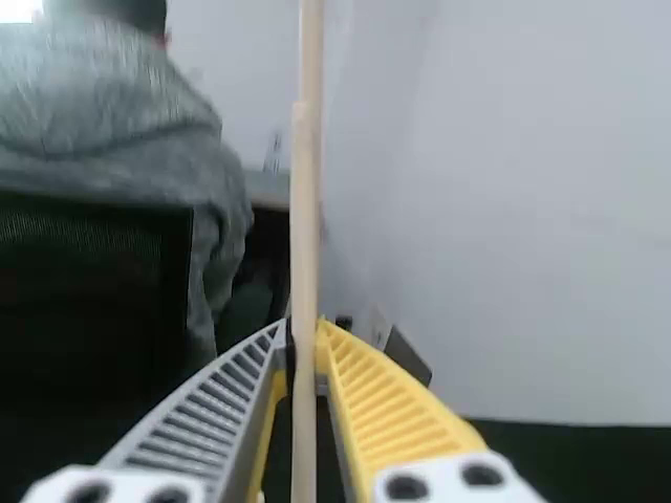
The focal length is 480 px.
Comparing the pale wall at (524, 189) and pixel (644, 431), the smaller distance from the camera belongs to pixel (644, 431).
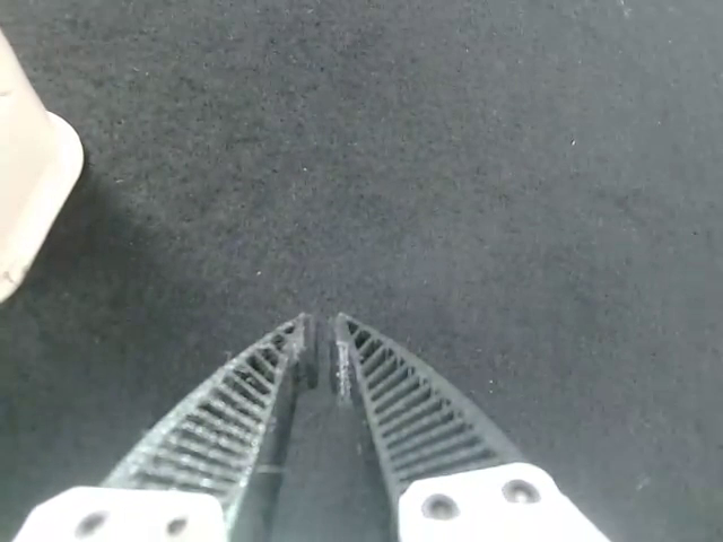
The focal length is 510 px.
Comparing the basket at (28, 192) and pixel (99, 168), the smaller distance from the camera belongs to the basket at (28, 192).
